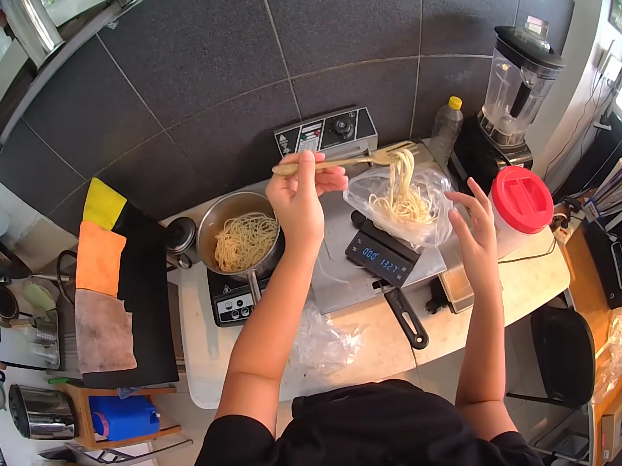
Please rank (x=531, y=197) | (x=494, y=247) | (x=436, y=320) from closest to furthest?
(x=494, y=247), (x=531, y=197), (x=436, y=320)

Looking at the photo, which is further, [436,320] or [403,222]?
[436,320]

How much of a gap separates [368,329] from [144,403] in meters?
1.225

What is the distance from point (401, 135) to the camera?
0.701 m

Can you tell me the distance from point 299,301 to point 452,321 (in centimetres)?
45.8

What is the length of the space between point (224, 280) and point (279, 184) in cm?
44.6

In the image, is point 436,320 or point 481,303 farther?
point 436,320

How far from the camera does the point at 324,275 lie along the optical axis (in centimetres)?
51.1

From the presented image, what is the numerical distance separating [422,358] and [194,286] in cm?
65.1

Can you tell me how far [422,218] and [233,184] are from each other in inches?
21.13

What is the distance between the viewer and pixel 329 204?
56.4 centimetres

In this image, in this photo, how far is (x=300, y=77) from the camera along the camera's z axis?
48.2 cm

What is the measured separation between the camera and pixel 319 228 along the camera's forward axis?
0.279 metres

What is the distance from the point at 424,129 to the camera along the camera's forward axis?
67.9 centimetres

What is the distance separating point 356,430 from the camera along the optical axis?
21.1cm

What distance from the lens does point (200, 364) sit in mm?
595

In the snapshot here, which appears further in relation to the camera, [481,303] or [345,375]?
[345,375]

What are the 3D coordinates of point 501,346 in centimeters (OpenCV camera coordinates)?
(25.0, 14.6, 24.9)

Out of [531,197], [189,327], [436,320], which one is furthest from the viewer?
[189,327]

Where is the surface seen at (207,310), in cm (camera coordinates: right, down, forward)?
(-29.3, 21.7, 67.0)

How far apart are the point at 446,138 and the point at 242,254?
2.090 feet

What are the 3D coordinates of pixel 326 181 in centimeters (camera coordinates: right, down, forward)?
(1.7, -5.8, 29.0)

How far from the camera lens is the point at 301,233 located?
0.897ft
